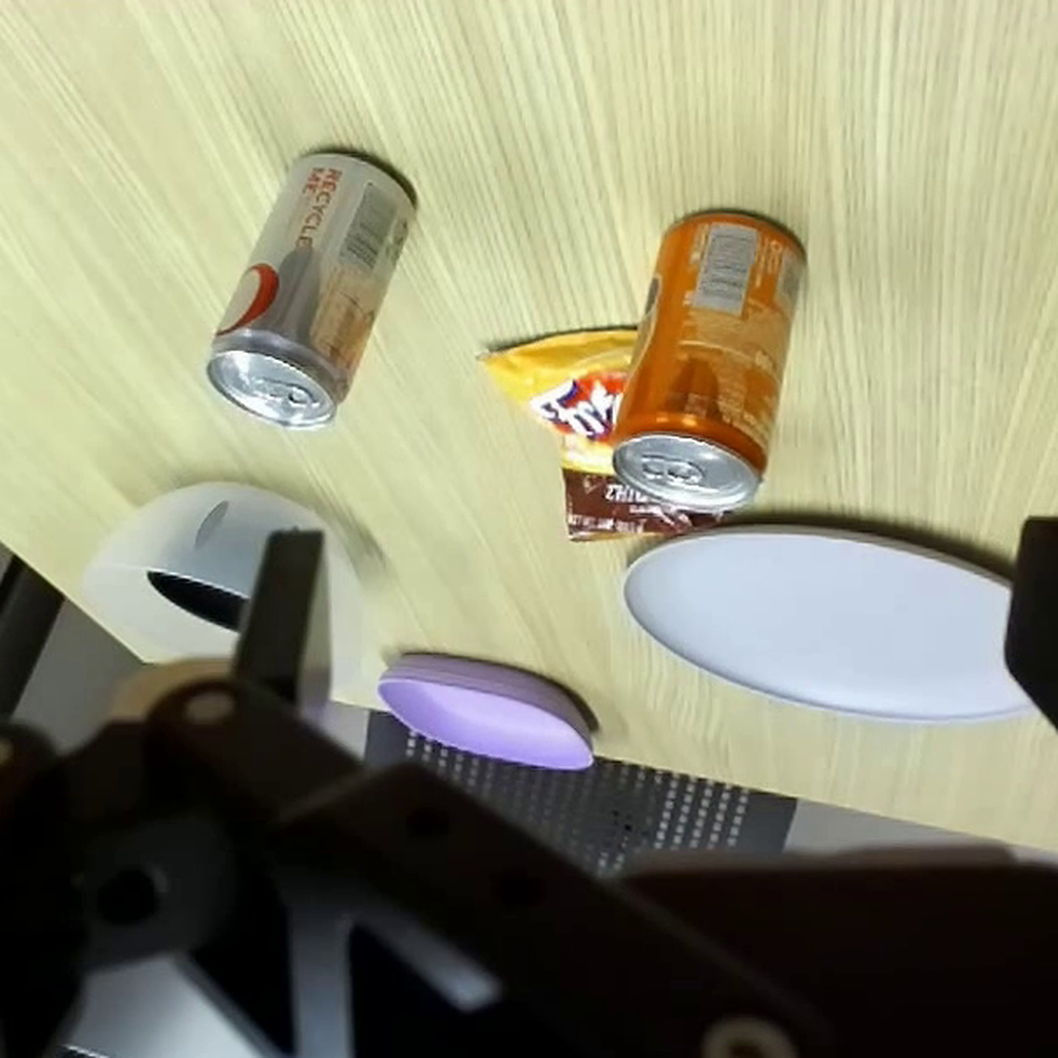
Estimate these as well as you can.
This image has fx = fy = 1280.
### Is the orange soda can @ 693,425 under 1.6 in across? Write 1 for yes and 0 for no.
0

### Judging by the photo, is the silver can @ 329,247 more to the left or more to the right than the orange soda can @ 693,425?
left

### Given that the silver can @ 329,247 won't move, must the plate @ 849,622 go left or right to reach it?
left

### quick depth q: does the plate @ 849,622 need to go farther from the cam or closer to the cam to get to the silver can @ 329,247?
closer

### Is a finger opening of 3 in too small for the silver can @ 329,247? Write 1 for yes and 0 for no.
0

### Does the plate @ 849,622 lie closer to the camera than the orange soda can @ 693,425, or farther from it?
farther

